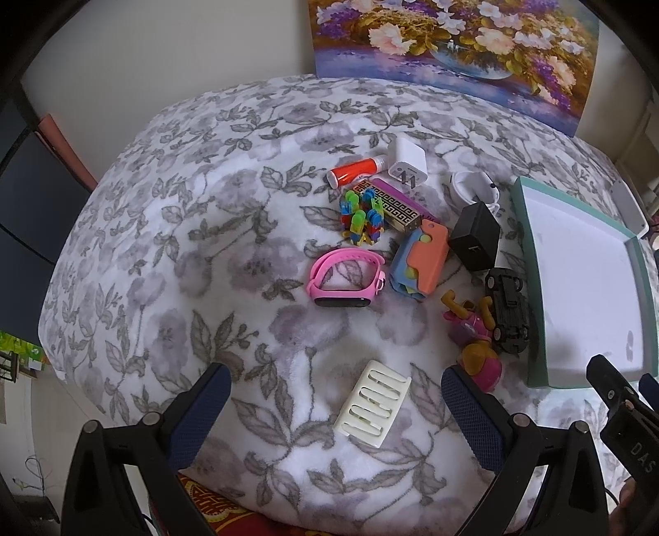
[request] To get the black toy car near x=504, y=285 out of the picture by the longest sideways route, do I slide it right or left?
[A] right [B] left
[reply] [B] left
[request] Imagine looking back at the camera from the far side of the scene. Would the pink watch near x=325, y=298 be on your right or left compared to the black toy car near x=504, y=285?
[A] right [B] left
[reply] [A] right
